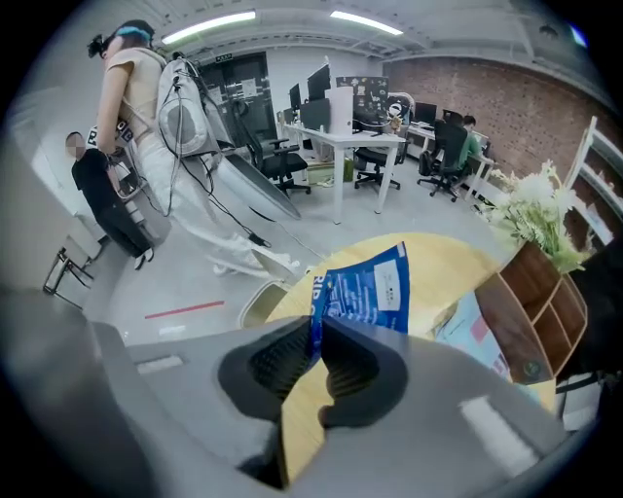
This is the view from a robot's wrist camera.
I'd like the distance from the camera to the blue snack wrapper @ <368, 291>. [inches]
4.4

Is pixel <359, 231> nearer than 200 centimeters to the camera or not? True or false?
true

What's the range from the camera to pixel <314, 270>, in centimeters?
24.0

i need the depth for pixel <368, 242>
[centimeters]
27.3

